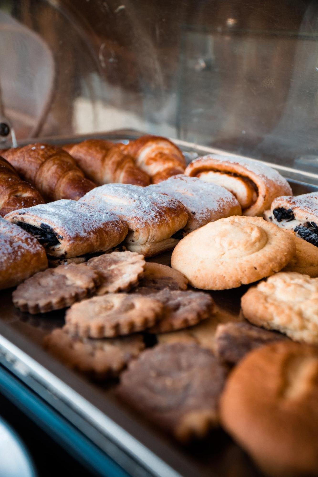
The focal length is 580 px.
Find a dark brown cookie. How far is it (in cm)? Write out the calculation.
Pixel: (176, 388)
Opposite edges: (123, 371), (218, 403)
Span in pixels = sqrt((218 - 123)**2 + (403 - 371)**2) = 100 px
Real span ~ 5.5 cm
Distance from the camera = focal length * real span / span in pixels = 580 * 5.5 / 100 = 31.9 cm
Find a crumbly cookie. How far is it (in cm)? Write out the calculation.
Pixel: (233, 252)
Opposite edges: (171, 262), (294, 242)
Span in pixels = sqrt((294 - 171)**2 + (262 - 242)**2) = 125 px
Real span ~ 9.4 cm
Distance from the camera = focal length * real span / span in pixels = 580 * 9.4 / 125 = 43.6 cm
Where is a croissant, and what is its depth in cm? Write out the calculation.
Pixel: (107, 162)
Opposite edges: (64, 146), (149, 181)
Span in pixels = sqrt((149 - 64)**2 + (181 - 146)**2) = 92 px
Real span ~ 10.2 cm
Distance from the camera = focal length * real span / span in pixels = 580 * 10.2 / 92 = 64.3 cm
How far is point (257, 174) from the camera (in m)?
0.564
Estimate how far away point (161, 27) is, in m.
0.733
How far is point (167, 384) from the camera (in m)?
0.321
